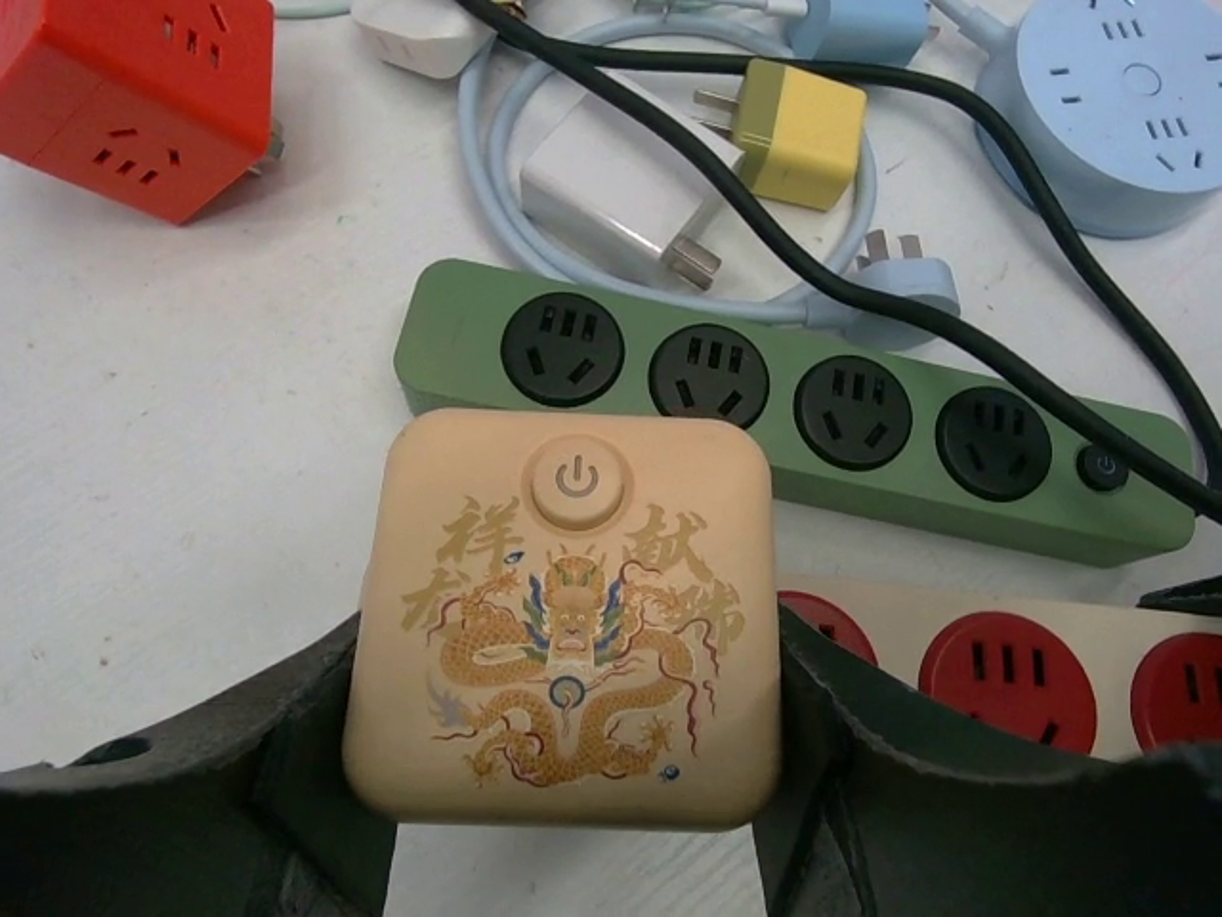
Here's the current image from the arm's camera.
> Scanning sideways across the image, starting from which edge, left or right, would the green power strip at (867, 434) turn up later?
1: left
2: right
1
> If this photo were flipped horizontally, which side of the beige power strip at (1093, 679) would the plug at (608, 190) appear on, right or left?
1: left
2: right
2
> Suppose wrapping paper unrolled sideways across the frame reached the plug first and the beige power strip at (1093, 679) second. Which edge, right or left, did it start at?
1: right
2: left
2
> If someone blew on the green power strip at (867, 434) from the side facing away from the middle of the photo, which way would it drift in the image, left or right?
1: right
2: left
2
